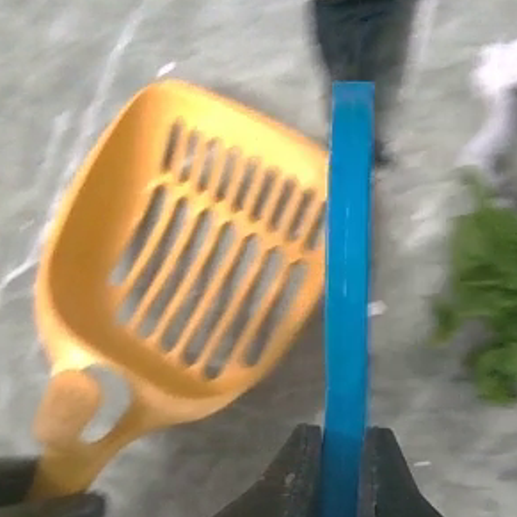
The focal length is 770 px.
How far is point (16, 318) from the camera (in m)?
0.35
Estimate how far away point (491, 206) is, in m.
0.26
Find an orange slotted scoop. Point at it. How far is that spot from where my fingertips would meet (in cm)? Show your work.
Where the fingertips would meet: at (344, 443), depth: about 14.9 cm
Orange slotted scoop: at (180, 278), depth: about 30.6 cm
Ahead = object depth - fingertip depth = 30.6 - 14.9 = 15.7 cm
Right of the fingertips: about -7.1 cm
Down from the fingertips: about -4.6 cm
Total distance = sqrt(ahead^2 + right^2 + down^2) = sqrt(15.7^2 + (-7.1)^2 + (-4.6)^2) = 17.8 cm
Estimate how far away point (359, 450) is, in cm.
12.1
